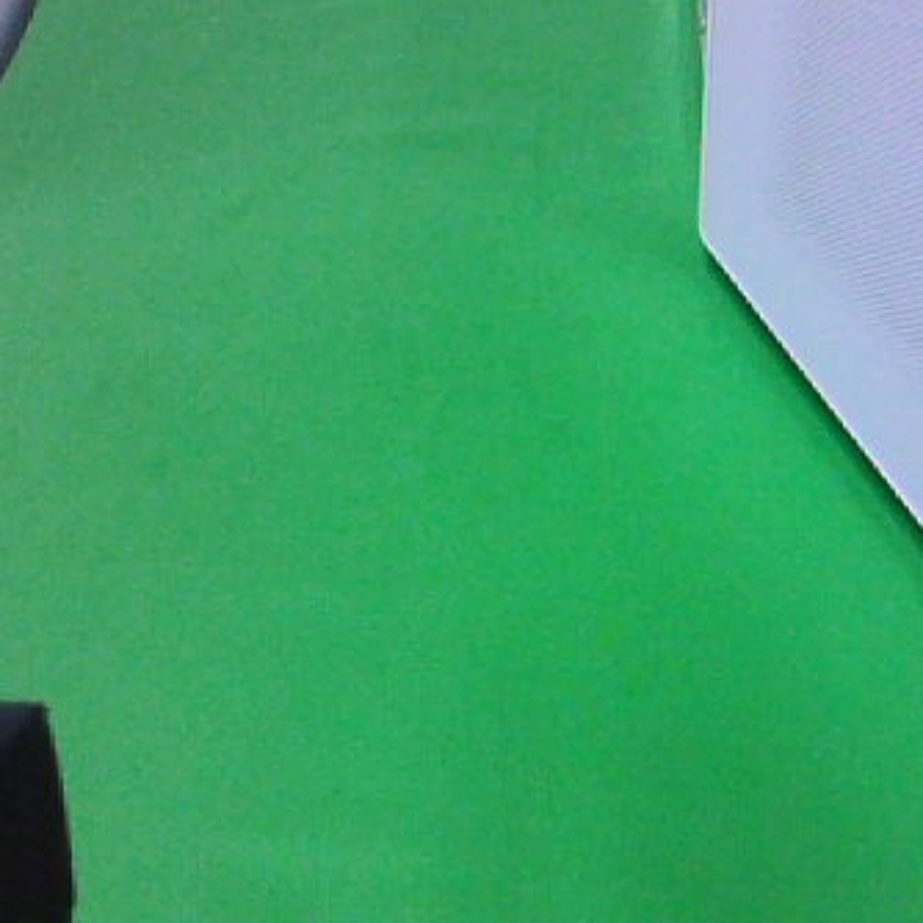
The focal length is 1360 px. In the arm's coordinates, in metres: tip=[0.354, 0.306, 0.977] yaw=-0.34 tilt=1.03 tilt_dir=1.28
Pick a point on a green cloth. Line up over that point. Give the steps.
Green cloth: pixel (429, 534)
Where the gripper would land: below the image
Error right in the image: about -0.078 m
Error up in the image: about 0.215 m
Image right, in the arm's axes = (cos(yaw), sin(yaw)) = (cos(-0.34), sin(-0.34)) = (0.943, -0.333)
Image up, in the arm's axes = (-sin(yaw), cos(yaw)) = (0.333, 0.943)
Move = error right * image right + error up * image up = -0.078 * (0.943, -0.333) + 0.215 * (0.333, 0.943) = (-0.002, 0.229) m
Goal = tip + move = (0.354, 0.306) + (-0.002, 0.229) = (0.352, 0.535) m
Distance to move = sqrt((-0.002)^2 + 0.229^2) = 0.229 m
Lined up before moving (within 0.02 m)? 0.229 >= 0.02, so no
